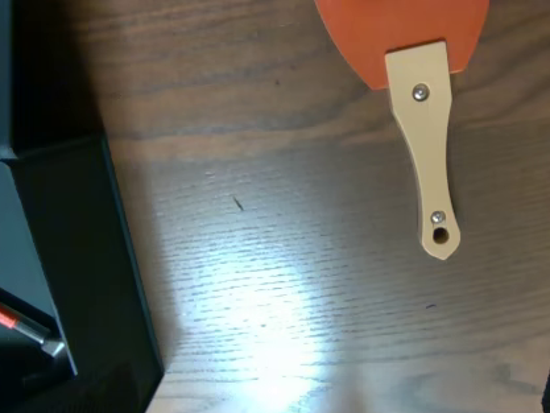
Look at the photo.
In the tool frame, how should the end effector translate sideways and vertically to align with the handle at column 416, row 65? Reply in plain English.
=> Aligning the claw with the handle at column 416, row 65 in the gripper's frame takes 4.1 cm right and 5.9 cm up.
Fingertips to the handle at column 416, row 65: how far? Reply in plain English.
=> The gap between the jaw tips and the handle at column 416, row 65 is about 19.2 cm.
